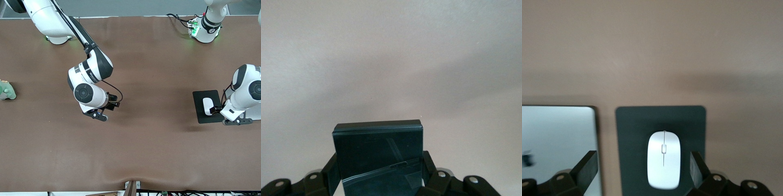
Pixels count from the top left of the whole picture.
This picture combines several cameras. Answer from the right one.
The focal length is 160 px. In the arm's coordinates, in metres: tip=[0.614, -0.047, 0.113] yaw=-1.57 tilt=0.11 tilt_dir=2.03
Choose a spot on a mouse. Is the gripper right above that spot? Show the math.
Mouse: pixel (663, 159)
Spot straight below the gripper: (654, 125)
Gap right in the picture ≈ 0.017 m
Gap up in the picture ≈ -0.061 m
Picture right, in the arm's axes = (cos(yaw), sin(yaw)) = (cos(-1.57), sin(-1.57)) = (0.001, -1.000)
Picture up, in the arm's axes = (-sin(yaw), cos(yaw)) = (1.000, 0.001)
Move = gap right × picture right + gap up × picture up = 0.017 × (0.001, -1.000) + (-0.061) × (1.000, 0.001) = (-0.061, -0.017) m
Goal = tip + move = (0.614, -0.047) + (-0.061, -0.017) = (0.553, -0.064) m
Distance to move = √((-0.061)² + (-0.017)²) = 0.063 m
Lined up (within 0.02 m)? 0.063 ≥ 0.02, so no
